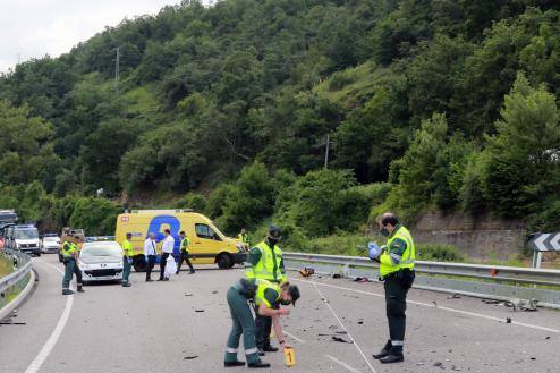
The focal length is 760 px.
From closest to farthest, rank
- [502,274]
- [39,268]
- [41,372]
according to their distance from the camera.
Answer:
[41,372] < [502,274] < [39,268]

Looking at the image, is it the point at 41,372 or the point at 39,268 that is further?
the point at 39,268

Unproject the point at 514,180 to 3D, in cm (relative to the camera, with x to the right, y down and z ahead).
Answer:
(1261, -31, 4115)

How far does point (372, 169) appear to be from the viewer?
2939 inches

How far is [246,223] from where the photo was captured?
69442mm

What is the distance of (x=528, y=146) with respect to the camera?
41214 millimetres

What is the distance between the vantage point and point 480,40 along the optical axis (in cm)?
7760

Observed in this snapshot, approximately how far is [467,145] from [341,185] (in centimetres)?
1143

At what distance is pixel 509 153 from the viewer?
1651 inches

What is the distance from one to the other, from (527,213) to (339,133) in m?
36.3

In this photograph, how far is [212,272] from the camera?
30.7 metres

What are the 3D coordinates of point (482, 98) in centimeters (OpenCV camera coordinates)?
(1728, -755, 6516)

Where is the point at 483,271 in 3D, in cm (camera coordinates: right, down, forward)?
(473, 198, 1780)

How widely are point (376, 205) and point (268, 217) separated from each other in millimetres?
14601

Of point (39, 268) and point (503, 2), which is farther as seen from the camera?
point (503, 2)

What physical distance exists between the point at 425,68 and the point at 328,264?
46.8 meters

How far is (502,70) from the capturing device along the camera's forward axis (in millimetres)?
61441

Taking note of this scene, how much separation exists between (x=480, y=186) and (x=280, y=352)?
35.2m

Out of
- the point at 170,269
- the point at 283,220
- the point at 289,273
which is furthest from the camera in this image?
the point at 283,220

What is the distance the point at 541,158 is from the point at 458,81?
28.6 meters

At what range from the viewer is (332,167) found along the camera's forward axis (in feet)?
248

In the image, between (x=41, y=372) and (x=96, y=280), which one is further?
(x=96, y=280)

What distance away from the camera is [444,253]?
104 feet
